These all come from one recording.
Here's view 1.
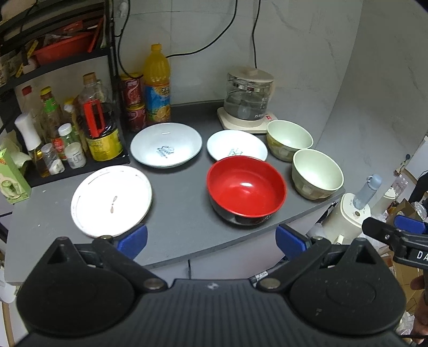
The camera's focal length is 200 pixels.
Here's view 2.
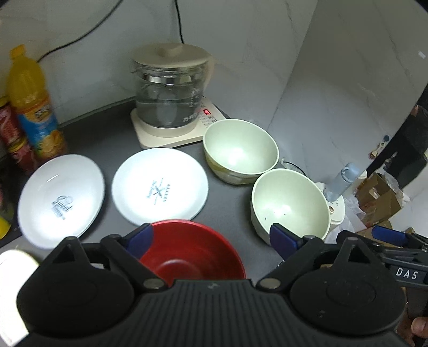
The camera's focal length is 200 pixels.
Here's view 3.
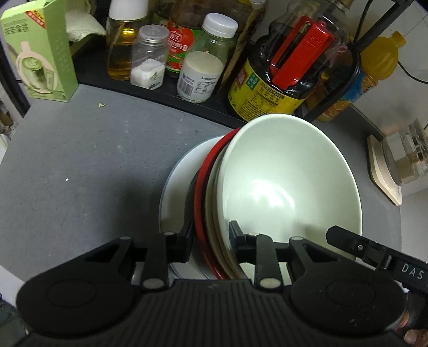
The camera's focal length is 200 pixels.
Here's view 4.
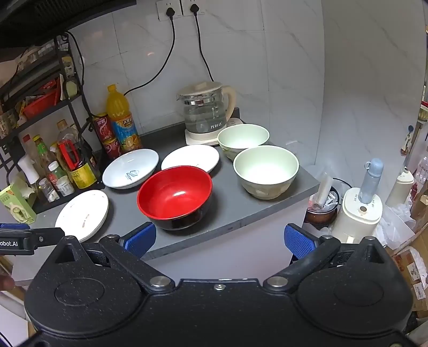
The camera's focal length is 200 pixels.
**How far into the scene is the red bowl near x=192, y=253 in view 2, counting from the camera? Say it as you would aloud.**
eleven inches

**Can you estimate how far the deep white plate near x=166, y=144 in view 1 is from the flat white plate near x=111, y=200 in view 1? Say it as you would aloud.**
nine inches

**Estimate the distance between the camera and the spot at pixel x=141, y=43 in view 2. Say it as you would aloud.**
fourteen inches

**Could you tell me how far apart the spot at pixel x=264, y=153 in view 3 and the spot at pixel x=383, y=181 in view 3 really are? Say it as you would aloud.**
eighteen inches

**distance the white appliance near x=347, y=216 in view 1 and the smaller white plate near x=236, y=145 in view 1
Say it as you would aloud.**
twenty-five inches

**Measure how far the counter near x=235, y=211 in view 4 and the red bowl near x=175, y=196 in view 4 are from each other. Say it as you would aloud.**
six inches

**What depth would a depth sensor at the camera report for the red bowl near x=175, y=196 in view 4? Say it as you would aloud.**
eighteen inches

